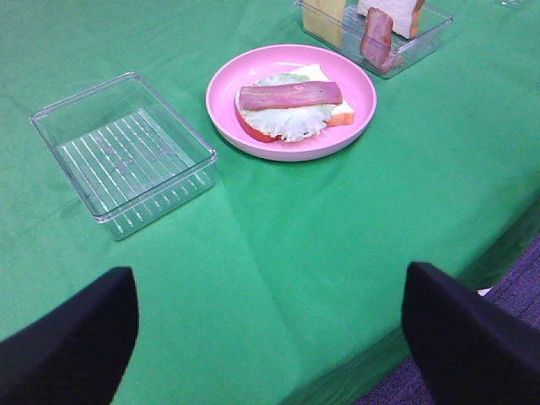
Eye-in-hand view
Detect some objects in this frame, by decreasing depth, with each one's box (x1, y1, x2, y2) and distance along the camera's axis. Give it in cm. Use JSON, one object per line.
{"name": "clear plastic tray", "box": [295, 0, 452, 78], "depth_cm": 60.4}
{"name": "bacon slice", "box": [360, 8, 394, 73], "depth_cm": 55.8}
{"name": "pink plate", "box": [206, 44, 377, 161], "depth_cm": 54.1}
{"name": "bacon slice", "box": [239, 81, 343, 111], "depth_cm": 51.4}
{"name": "bread slice", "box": [235, 64, 354, 143], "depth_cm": 50.7}
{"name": "clear plastic tray", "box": [30, 73, 217, 240], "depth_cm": 49.2}
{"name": "lettuce leaf", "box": [242, 73, 336, 142], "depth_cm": 49.2}

